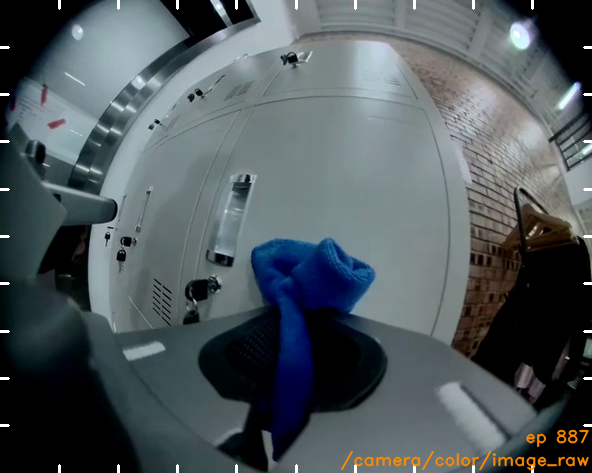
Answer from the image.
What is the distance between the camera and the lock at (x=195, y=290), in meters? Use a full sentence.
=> From the lens, the lock at (x=195, y=290) is about 0.111 m away.
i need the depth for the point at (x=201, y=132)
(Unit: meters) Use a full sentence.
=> In camera coordinates, the point at (x=201, y=132) has a depth of 0.207 m.
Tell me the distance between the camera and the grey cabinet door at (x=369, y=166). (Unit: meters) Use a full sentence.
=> The grey cabinet door at (x=369, y=166) lies at roughly 0.119 m from the camera.
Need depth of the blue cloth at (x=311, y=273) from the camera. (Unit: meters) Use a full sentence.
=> The distance between the camera and the blue cloth at (x=311, y=273) comes out to 0.088 m.
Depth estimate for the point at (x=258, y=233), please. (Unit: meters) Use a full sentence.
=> From the lens, the point at (x=258, y=233) is about 0.135 m away.
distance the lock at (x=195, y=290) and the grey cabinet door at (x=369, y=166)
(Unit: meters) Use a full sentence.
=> Measured point to point, the lock at (x=195, y=290) and the grey cabinet door at (x=369, y=166) are 0.206 m apart.
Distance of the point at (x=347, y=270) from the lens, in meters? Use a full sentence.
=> As far as I can tell, the point at (x=347, y=270) is 0.079 m from the camera.
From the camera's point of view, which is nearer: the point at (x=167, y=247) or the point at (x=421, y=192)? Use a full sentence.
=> Comparing the point at (x=167, y=247) and the point at (x=421, y=192), the smaller distance from the camera belongs to the point at (x=421, y=192).
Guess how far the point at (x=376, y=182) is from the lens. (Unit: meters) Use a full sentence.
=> The estimated depth of the point at (x=376, y=182) from the camera is 0.116 m.
